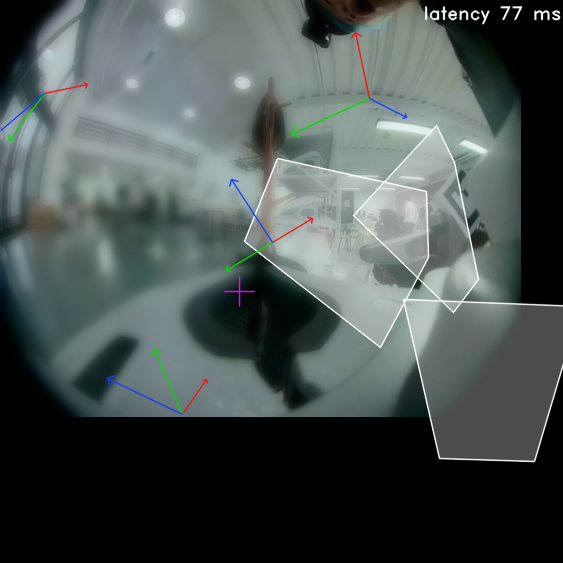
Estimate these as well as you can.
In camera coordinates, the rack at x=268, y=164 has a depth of 40 cm.
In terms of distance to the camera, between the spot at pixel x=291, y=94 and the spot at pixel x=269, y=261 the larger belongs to the spot at pixel x=291, y=94.
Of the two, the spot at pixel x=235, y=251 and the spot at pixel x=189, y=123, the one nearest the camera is the spot at pixel x=235, y=251.
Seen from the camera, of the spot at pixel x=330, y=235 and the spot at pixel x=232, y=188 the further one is the spot at pixel x=232, y=188.
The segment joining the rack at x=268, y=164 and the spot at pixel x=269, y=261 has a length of 31 cm.
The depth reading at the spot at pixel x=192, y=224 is 443 cm.
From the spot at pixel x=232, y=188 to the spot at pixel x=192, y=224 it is 216 cm.
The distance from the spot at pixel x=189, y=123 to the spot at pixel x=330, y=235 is 730 cm.
